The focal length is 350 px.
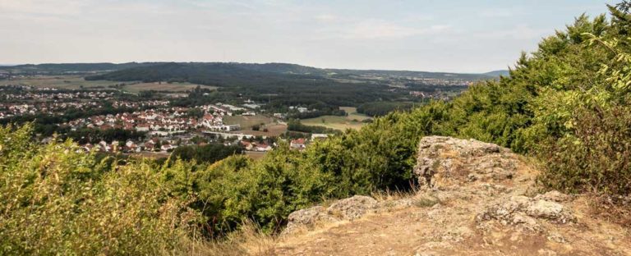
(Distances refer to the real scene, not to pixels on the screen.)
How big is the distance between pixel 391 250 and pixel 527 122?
2005 centimetres

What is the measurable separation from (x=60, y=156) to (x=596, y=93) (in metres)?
16.4

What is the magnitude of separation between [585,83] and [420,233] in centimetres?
1381

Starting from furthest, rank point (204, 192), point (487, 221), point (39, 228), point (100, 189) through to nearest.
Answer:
point (204, 192), point (100, 189), point (487, 221), point (39, 228)

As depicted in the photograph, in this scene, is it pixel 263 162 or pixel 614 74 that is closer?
pixel 614 74

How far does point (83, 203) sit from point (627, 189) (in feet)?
35.6

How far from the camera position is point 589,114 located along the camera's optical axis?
8688 millimetres

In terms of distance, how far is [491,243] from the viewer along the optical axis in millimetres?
6582

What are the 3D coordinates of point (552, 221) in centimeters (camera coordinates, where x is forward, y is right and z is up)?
(700, 470, -185)

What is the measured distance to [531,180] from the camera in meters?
12.2

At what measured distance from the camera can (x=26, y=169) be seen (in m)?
6.66

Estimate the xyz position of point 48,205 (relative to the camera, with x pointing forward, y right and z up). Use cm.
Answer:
(582, -440, -128)

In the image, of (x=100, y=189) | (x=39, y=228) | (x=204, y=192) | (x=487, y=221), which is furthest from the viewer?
(x=204, y=192)

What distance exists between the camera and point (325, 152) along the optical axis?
27.4 metres

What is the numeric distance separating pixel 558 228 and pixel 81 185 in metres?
9.81

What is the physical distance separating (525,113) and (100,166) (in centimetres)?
2635

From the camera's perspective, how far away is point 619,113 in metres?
8.20

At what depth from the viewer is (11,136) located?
20.2 m

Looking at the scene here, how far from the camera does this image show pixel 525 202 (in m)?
7.48

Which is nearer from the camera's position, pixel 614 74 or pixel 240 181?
pixel 614 74

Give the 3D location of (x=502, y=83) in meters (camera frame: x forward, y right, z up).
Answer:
(29.14, 15.44, 3.70)

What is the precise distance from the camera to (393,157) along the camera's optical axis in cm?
2648

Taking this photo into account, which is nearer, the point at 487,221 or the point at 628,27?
the point at 487,221
